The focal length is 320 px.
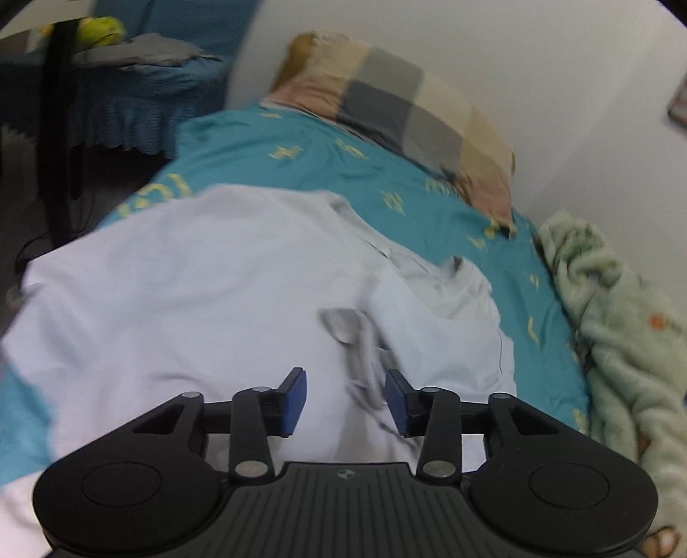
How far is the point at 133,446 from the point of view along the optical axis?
0.191ft

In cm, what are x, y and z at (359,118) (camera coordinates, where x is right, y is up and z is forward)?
(2.9, 40.5, 63.1)

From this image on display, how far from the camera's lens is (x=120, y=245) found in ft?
0.64

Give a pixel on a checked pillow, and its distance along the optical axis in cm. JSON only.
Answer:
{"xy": [407, 107], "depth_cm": 67.7}

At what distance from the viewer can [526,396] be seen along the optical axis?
327mm

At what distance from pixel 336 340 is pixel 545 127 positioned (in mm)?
1243

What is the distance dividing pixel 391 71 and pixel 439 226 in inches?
20.17

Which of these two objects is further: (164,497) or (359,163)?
(359,163)

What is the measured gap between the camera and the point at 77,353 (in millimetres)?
126

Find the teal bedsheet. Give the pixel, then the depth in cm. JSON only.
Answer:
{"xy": [344, 171], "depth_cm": 45.7}

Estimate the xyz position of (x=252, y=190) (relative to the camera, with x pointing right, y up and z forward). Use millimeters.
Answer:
(-83, 98, 266)

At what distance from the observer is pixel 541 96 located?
0.83 m

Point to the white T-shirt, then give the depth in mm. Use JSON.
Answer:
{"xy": [206, 309], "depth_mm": 178}

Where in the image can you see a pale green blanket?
(622, 334)

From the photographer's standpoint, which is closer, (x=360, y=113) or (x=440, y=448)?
(x=440, y=448)

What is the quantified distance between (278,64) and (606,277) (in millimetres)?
1109

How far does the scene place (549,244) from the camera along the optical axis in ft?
2.35

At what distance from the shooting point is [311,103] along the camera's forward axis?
23.90 inches

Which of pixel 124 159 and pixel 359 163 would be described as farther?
pixel 124 159

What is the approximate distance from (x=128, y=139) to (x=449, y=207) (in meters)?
0.76

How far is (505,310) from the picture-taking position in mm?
440
